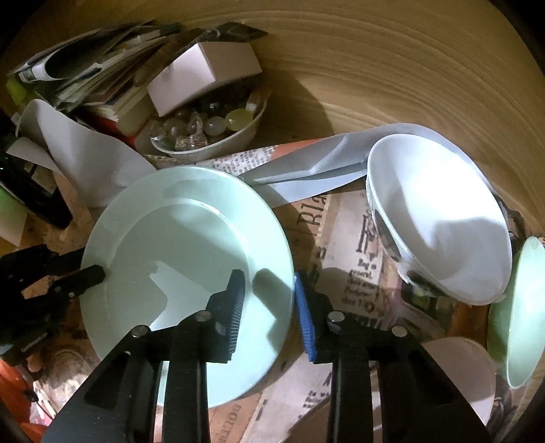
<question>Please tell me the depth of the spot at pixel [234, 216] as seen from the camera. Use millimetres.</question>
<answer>about 147 mm</answer>
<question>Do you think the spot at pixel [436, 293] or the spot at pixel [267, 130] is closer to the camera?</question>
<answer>the spot at pixel [436, 293]</answer>
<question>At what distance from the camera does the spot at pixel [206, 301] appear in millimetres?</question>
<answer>about 133 mm</answer>
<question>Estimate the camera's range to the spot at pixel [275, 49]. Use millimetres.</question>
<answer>about 131 mm</answer>
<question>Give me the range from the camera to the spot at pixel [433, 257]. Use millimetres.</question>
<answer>about 128 mm</answer>
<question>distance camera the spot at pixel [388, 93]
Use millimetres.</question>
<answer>about 124 mm</answer>
